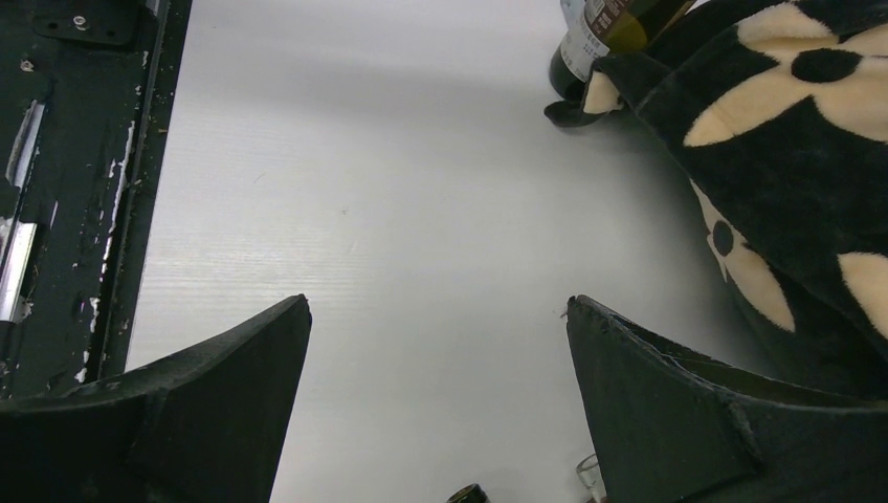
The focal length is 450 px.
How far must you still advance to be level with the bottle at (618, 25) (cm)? 31.2 cm
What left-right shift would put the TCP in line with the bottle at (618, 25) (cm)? 15.2 cm to the right
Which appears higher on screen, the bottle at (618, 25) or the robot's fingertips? the bottle at (618, 25)
